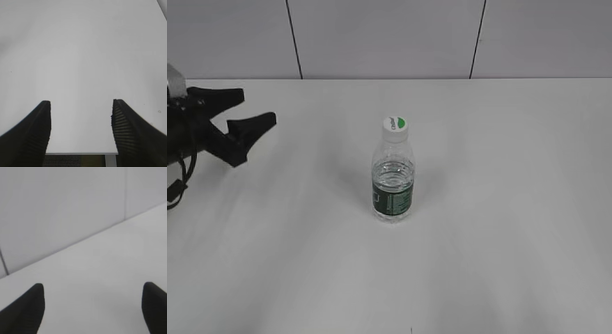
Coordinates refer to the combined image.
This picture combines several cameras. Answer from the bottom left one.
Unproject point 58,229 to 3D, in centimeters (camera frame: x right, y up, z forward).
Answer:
(-6.3, 5.3, 44.1)

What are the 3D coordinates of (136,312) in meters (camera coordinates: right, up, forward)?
(0.079, -0.092, 0.256)

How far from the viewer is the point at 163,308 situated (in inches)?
3.49

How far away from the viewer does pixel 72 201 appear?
0.435 m

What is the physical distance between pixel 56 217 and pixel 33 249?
0.094 metres

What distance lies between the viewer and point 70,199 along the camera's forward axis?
1.404 ft

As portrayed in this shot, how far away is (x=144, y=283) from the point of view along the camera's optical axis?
30.9 centimetres

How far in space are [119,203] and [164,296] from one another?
492 mm

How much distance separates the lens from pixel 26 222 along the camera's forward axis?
1.251 feet

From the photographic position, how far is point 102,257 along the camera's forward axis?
0.401 meters

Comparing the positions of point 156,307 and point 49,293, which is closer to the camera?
point 156,307

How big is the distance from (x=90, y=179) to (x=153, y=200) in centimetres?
33.7

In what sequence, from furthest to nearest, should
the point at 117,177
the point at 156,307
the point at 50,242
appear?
the point at 117,177 → the point at 50,242 → the point at 156,307

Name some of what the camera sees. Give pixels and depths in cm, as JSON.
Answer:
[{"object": "grey wall panels", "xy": [48, 212], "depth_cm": 40.4}]

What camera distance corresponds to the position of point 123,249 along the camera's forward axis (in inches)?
16.53

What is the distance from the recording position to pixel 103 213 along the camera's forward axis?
1.708ft

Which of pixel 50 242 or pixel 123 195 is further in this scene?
pixel 123 195

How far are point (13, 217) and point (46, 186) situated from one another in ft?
0.323
